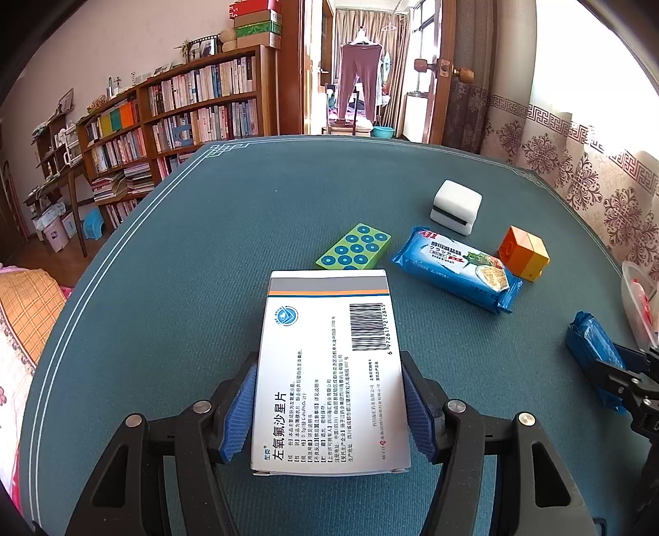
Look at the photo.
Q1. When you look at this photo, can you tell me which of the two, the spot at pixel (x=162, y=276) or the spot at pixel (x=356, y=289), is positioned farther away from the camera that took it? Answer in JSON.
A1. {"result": "spot at pixel (x=162, y=276)"}

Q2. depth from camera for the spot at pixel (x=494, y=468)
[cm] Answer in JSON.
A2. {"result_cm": 8.9}

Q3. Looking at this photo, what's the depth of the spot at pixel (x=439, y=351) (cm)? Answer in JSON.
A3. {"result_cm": 14.1}

